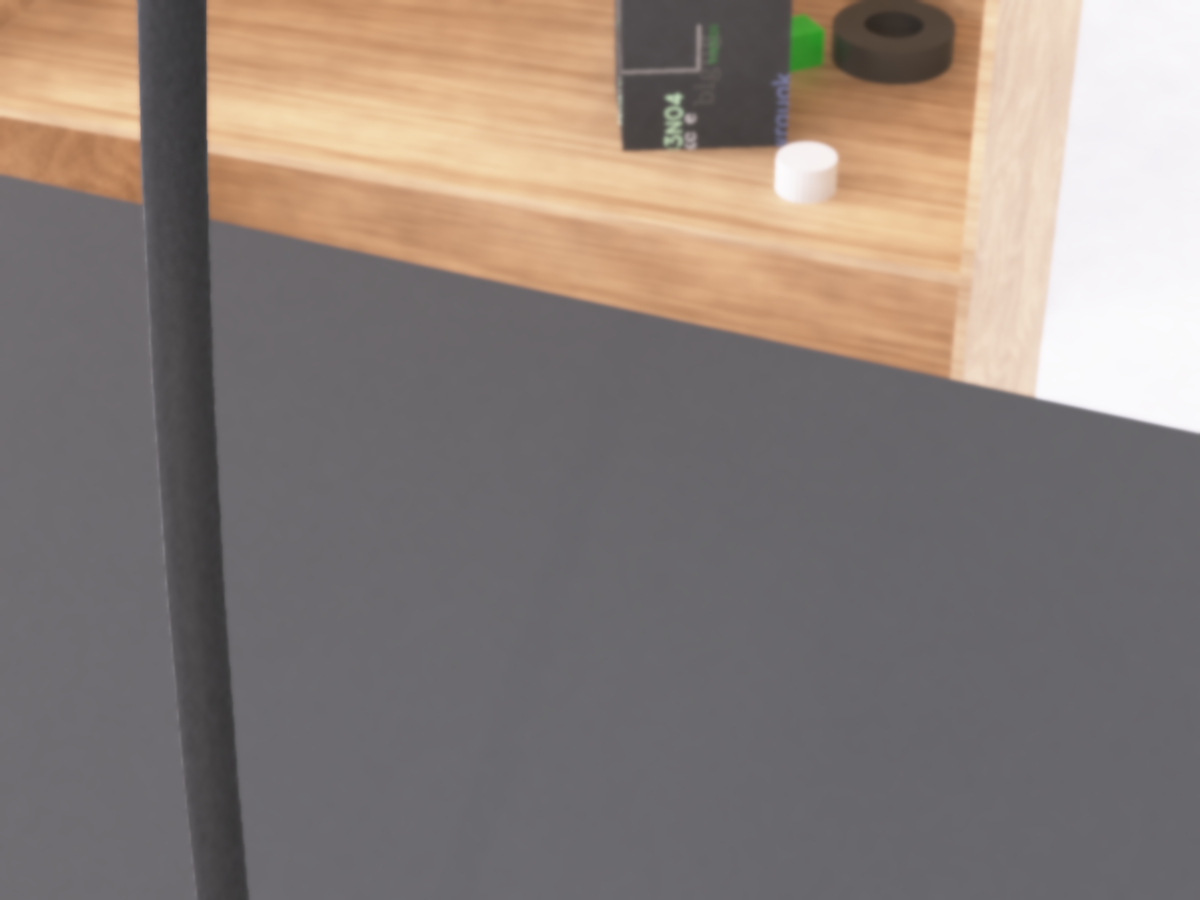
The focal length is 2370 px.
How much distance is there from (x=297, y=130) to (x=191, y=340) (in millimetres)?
916

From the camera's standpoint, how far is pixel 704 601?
2.247 feet

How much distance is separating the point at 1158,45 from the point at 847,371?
2042mm

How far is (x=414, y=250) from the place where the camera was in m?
1.545

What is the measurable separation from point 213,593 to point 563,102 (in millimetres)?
918

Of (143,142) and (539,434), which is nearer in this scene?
(143,142)

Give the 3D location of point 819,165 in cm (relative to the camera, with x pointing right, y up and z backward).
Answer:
(10.6, 13.8, -115.0)

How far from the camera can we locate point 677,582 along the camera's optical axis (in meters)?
0.692

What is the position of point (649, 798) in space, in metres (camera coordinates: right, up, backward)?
(0.013, -0.091, -0.620)

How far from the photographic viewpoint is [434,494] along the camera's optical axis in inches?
28.63

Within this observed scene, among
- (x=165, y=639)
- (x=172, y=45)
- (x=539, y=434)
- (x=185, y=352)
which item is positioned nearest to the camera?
(x=172, y=45)

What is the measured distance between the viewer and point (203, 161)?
0.309 metres

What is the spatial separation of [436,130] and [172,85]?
3.041ft

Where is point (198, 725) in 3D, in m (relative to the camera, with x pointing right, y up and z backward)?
(-0.061, -0.042, -0.361)

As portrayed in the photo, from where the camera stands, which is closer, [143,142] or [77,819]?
[143,142]

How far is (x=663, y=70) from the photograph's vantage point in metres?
1.172

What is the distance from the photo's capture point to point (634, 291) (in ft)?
4.930

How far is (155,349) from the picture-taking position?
0.324 m

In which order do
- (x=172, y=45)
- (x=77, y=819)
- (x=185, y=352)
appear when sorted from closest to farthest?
1. (x=172, y=45)
2. (x=185, y=352)
3. (x=77, y=819)

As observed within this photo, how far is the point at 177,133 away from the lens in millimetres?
304

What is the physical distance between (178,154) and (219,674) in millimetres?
89
